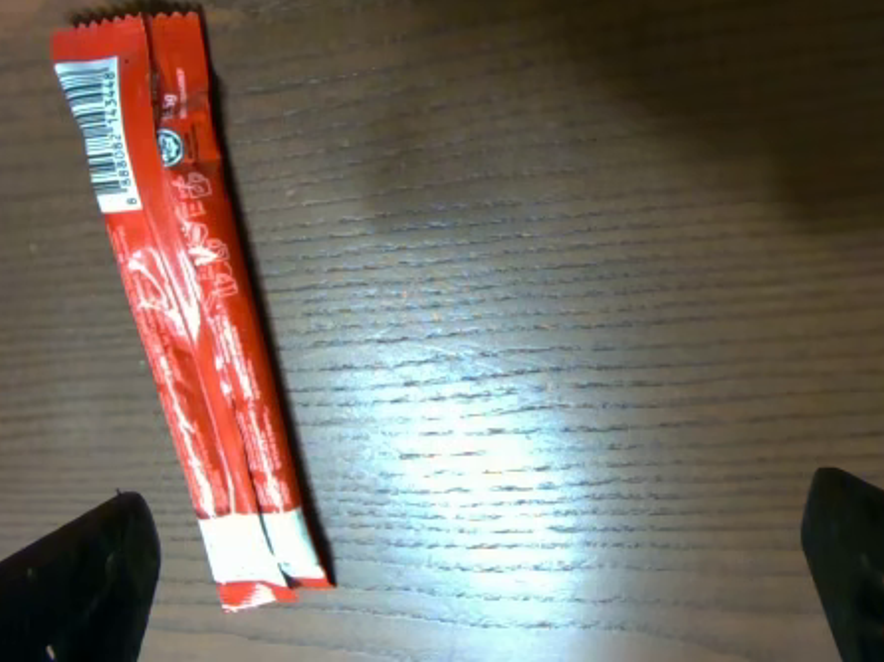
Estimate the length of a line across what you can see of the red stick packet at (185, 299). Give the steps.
Physical size ~ 15.3 cm
Endpoints: (121, 18), (255, 603)
Size in pixels = sqrt((255 - 121)**2 + (603 - 18)**2) = 600 px
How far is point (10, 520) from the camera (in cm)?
19.2
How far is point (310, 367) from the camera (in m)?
0.163
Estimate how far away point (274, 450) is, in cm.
16.3
